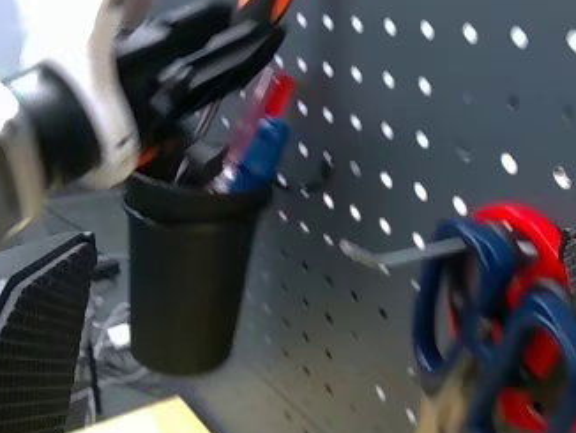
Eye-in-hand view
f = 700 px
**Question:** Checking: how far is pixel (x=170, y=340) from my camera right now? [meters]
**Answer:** Its depth is about 0.385 m.

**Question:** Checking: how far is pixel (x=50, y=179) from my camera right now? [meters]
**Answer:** Its depth is about 0.265 m.

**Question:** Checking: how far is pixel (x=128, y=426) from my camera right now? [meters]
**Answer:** Its depth is about 0.587 m.

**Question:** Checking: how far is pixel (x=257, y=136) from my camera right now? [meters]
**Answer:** Its depth is about 0.322 m.

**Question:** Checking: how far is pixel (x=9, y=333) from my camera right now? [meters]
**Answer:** Its depth is about 0.074 m.

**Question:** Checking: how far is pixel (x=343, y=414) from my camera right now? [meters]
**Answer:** Its depth is about 0.456 m.

